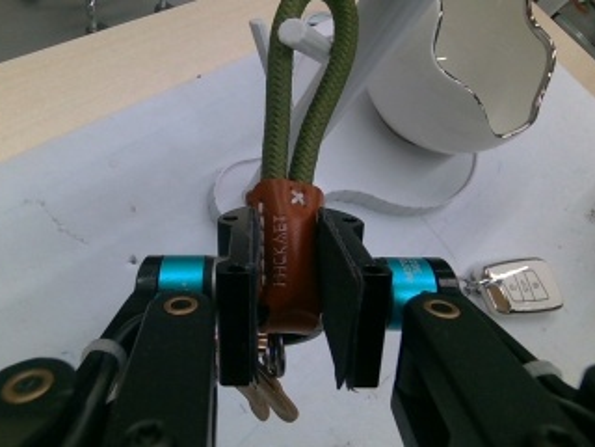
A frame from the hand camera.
The brown leather tag is the target. Does the white key fob need to go farther from the camera or closer to it to reach it? Answer with one word.
closer
Which lateral direction should the white key fob be displaced in so that it is horizontally centred in the frame, the camera remaining stationary?
left
In the photo, compared with the white key fob, is the brown leather tag down or up?
up
Is the white key fob wider than what fits between fingers that open to 2.6cm?
yes
In terms of the image's left and right, which way does the white key fob go to reach the brown leather tag?
left
